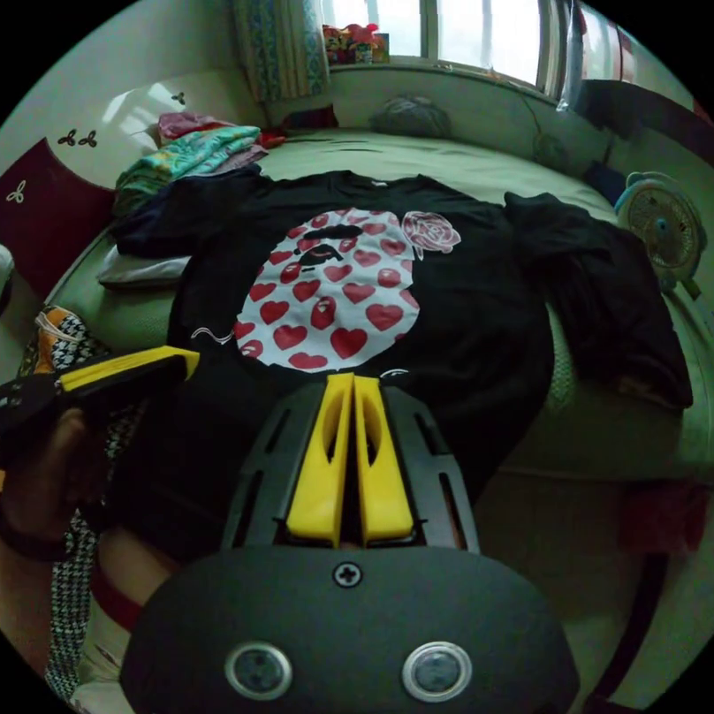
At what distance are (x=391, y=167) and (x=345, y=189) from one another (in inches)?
9.37

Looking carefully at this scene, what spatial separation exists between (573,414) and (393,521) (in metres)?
0.294

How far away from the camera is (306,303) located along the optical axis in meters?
0.304

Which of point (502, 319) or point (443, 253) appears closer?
point (502, 319)

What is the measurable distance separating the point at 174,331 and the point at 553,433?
0.544m

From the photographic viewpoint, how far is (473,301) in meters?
0.283

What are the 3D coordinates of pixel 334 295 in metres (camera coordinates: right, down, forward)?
(-0.028, -0.076, 0.303)

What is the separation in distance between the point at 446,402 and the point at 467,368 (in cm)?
4.3

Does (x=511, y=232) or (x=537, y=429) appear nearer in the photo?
(x=537, y=429)

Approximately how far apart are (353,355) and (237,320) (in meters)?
0.177

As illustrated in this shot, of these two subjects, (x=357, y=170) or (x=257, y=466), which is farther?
(x=357, y=170)

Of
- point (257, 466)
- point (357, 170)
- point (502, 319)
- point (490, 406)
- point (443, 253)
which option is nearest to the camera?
point (257, 466)

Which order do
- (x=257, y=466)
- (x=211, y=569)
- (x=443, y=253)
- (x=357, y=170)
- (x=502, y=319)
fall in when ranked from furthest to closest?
(x=357, y=170), (x=443, y=253), (x=502, y=319), (x=257, y=466), (x=211, y=569)

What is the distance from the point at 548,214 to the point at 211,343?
1.858ft

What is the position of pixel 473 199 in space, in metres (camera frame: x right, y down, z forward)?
(0.255, -0.359, 0.464)

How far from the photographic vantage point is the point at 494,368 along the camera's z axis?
0.776ft

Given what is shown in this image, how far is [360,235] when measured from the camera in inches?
14.69

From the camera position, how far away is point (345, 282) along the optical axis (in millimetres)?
316

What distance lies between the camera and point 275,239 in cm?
40.3

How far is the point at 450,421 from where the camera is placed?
0.217 metres

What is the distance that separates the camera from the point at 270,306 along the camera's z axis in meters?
0.317

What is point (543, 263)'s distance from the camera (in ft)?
0.927

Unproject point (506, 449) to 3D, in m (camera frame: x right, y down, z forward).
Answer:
(0.163, 0.095, 0.226)
